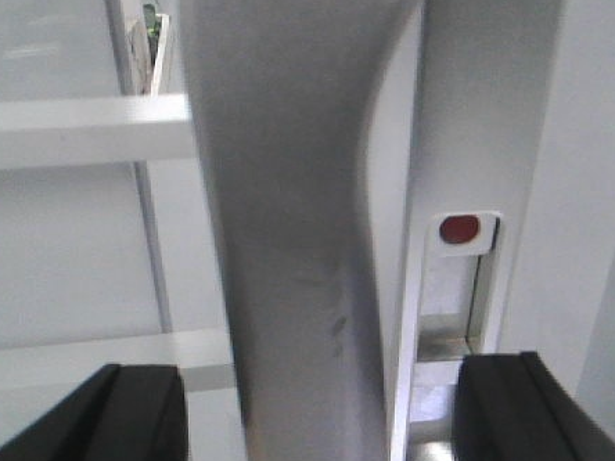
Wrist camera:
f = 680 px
Operator: Which is closer: the spot at pixel (448, 96), the spot at pixel (262, 68)?
Robot: spot at pixel (262, 68)
Operator: Which is closer: the spot at pixel (299, 229), the spot at pixel (410, 269)?
Robot: spot at pixel (299, 229)
Operator: Checking: how far is the spot at pixel (315, 303) from my camera right now? Use mm. Just the number.
Robot: 103
Operator: how far between the spot at pixel (309, 147) and the spot at pixel (335, 265)
Use mm. Just the number.
Robot: 20
